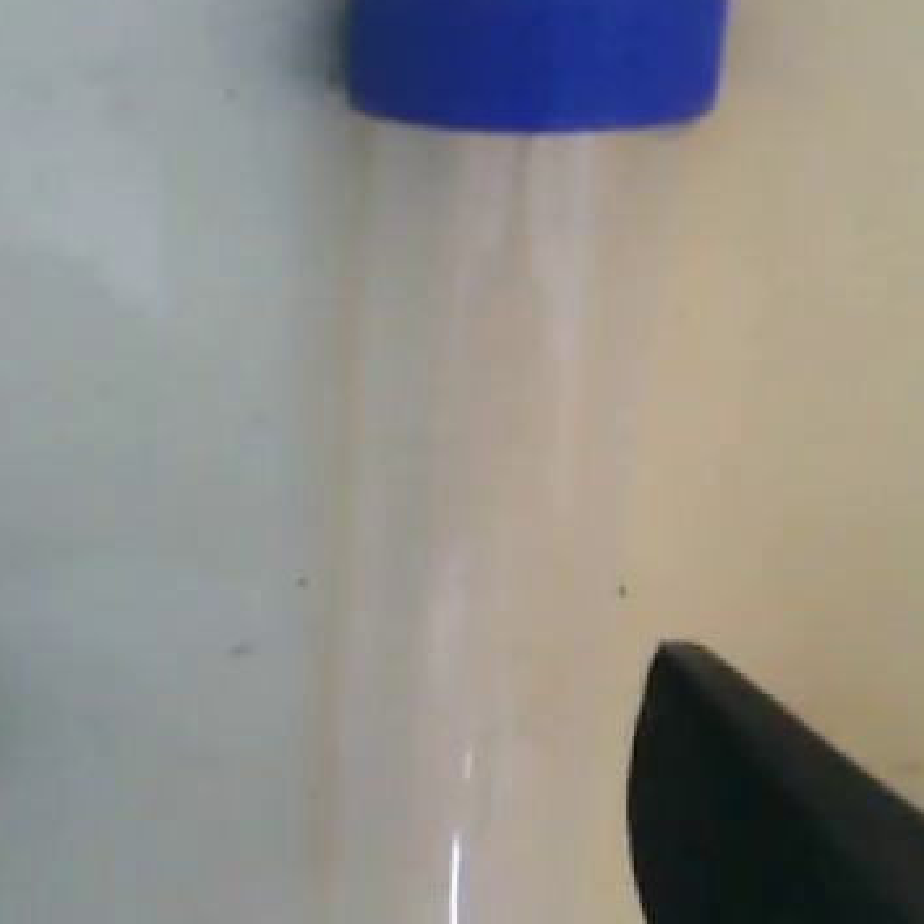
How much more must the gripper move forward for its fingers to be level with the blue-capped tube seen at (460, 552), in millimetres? I'd say 24 millimetres.
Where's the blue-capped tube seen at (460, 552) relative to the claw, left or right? right
